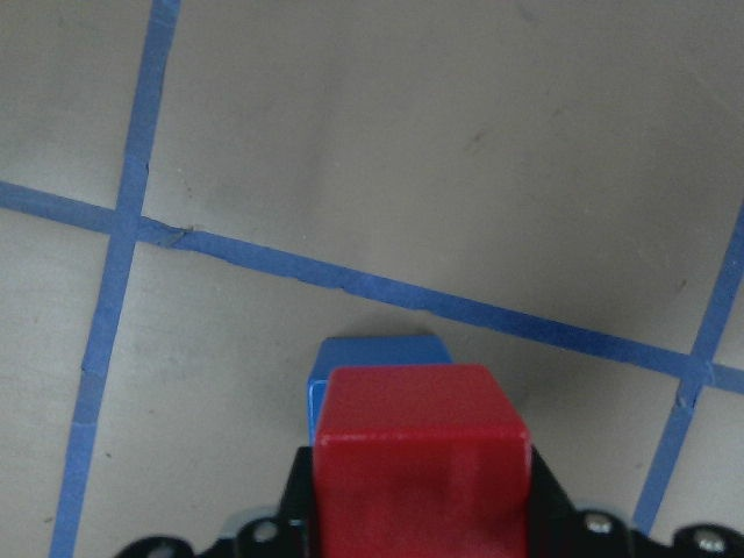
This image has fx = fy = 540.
Find the gripper displacement, left-right and up-down in the camera view, that aligns it with the blue block at (416, 349). Answer: Translate 4 millimetres right and 27 millimetres up.
The blue block at (416, 349) — how far ahead of the fingertips along the approach axis? Answer: Close to 44 millimetres.
Next target the red block at (422, 453): what gripper-frame move gets the fingertips there? Answer: You'd move 0 millimetres right, 18 millimetres up and 26 millimetres back.
